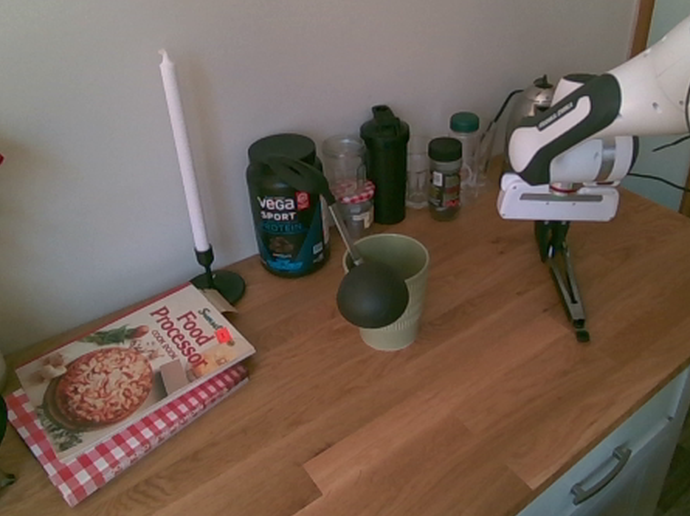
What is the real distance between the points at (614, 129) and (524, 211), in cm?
35.0
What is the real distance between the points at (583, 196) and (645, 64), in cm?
39.5
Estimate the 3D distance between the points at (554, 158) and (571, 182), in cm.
7.6
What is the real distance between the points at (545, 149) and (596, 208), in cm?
28.4
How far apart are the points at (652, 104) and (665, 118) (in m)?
0.021
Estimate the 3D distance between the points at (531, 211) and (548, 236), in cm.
6.9
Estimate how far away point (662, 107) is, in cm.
63.5
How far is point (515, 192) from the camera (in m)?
1.005
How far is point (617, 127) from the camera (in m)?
0.687
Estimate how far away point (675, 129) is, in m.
0.656
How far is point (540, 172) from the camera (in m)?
0.832
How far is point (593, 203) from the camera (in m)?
1.018
